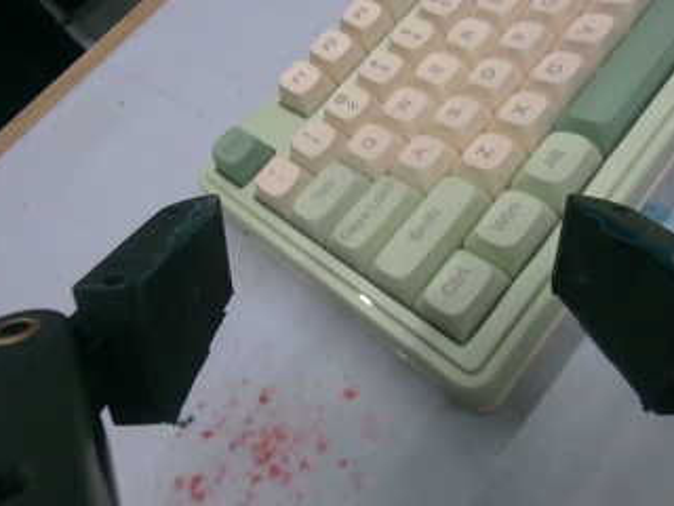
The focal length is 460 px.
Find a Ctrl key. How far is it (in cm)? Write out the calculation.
Pixel: (466, 289)
Edge pixels: (438, 326), (485, 261)
Span in the image = √((485 - 438)² + (326 - 261)²) = 80 px
Real span ≈ 2.1 cm
Depth = focal length · real span / span in the image = 460 · 2.1 / 80 = 12.1 cm
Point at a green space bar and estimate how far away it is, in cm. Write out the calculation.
Pixel: (609, 106)
Edge pixels: (618, 47), (663, 82)
Span in the image = √((663 - 618)² + (82 - 47)²) = 57 px
Real span ≈ 1.8 cm
Depth = focal length · real span / span in the image = 460 · 1.8 / 57 = 14.5 cm
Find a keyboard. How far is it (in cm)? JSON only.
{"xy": [460, 110], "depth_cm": 15.1}
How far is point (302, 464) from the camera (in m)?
0.143
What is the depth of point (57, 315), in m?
0.072
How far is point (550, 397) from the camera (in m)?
0.128
